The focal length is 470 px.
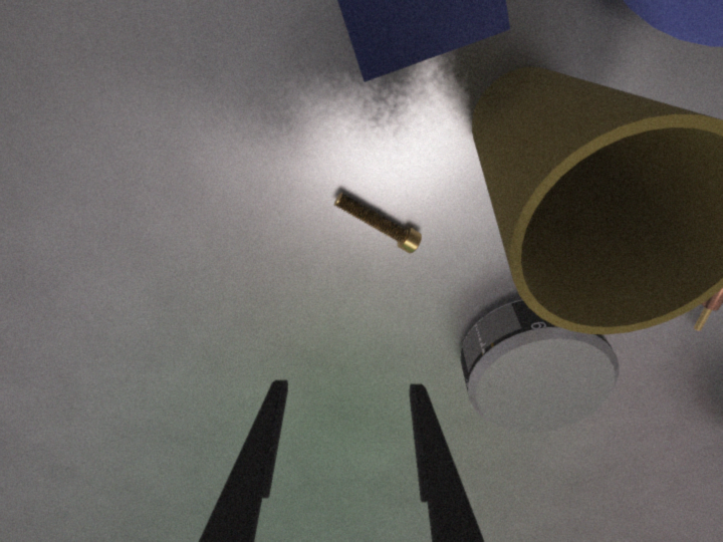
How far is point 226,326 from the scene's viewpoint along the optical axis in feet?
0.949

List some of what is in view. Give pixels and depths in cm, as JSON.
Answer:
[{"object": "bolt", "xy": [380, 222], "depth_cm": 23.7}, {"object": "cup", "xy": [610, 208], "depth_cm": 17.6}, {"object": "plug", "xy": [708, 309], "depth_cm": 27.0}, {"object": "can", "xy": [534, 370], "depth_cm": 25.8}]

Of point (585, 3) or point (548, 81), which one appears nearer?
point (548, 81)

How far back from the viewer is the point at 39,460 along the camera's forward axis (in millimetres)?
369

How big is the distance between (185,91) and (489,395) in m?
0.225

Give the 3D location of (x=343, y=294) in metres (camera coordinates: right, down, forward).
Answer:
(-0.010, 0.014, 0.274)

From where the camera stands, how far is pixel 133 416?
33.8cm

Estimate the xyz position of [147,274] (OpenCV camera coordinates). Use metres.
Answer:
(-0.123, 0.002, 0.268)

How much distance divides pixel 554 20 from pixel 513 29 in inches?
0.66

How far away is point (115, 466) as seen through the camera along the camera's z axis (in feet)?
1.221

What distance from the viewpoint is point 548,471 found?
36.9cm

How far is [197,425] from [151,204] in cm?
17.8

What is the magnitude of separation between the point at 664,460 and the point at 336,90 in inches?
14.36

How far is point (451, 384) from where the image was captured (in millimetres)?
316

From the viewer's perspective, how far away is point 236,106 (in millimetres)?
215

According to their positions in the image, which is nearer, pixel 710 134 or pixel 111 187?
pixel 710 134

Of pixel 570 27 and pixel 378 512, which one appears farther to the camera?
pixel 378 512

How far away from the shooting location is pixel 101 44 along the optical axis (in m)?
0.201
